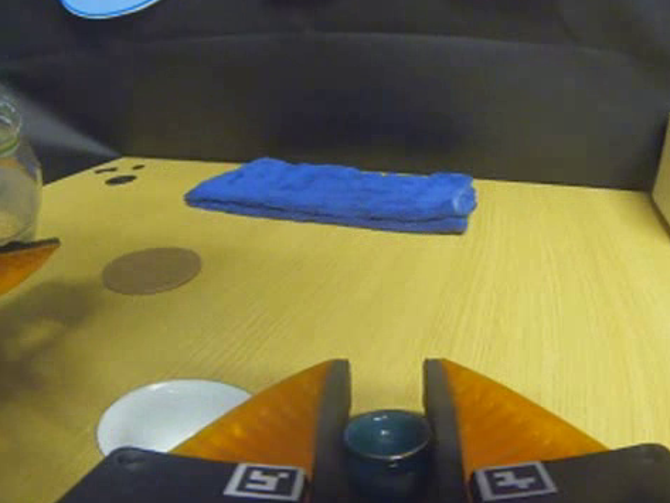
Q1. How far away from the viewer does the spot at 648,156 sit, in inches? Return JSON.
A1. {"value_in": 19.5}

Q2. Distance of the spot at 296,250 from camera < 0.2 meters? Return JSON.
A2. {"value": false}

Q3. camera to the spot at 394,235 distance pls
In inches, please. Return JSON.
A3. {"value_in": 19.0}

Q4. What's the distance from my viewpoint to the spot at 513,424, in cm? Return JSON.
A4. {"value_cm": 9.7}

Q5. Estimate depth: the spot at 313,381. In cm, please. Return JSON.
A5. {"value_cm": 13.1}

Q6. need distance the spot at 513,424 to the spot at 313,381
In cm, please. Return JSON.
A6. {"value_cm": 6.0}

